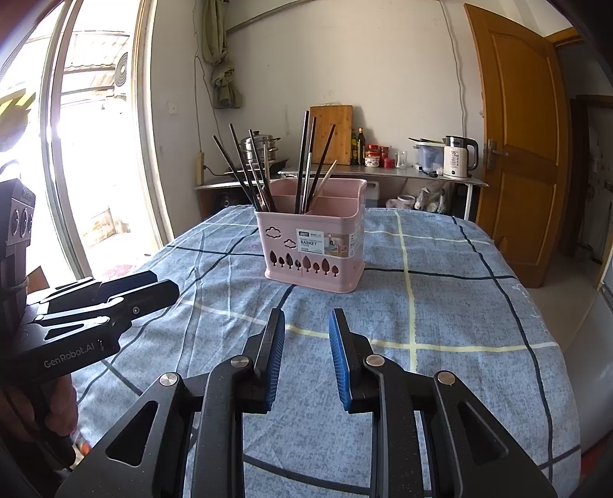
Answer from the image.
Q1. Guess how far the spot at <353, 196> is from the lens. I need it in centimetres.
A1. around 34.4 centimetres

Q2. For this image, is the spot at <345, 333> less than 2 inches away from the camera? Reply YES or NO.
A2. NO

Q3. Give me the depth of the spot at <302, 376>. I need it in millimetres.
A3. around 208 millimetres

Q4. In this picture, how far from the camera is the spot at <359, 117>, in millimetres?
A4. around 1406 millimetres

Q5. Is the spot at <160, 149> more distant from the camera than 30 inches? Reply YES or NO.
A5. YES

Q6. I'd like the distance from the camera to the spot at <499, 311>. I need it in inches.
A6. around 9.1 inches

